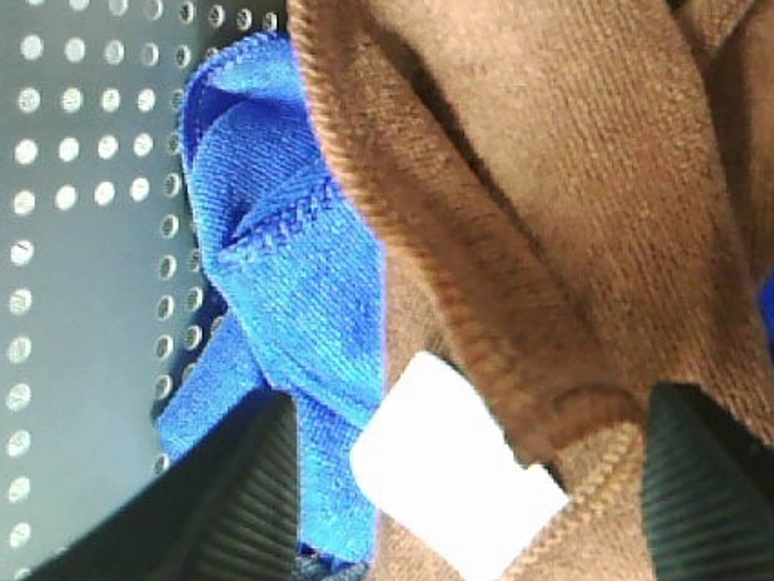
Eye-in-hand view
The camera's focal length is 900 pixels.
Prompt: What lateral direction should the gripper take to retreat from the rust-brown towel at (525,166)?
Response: left

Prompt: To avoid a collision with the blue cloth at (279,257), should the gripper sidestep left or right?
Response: right

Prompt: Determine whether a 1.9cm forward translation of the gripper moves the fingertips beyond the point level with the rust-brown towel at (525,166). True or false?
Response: False

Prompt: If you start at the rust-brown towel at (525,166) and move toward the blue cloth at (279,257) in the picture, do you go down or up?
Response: down

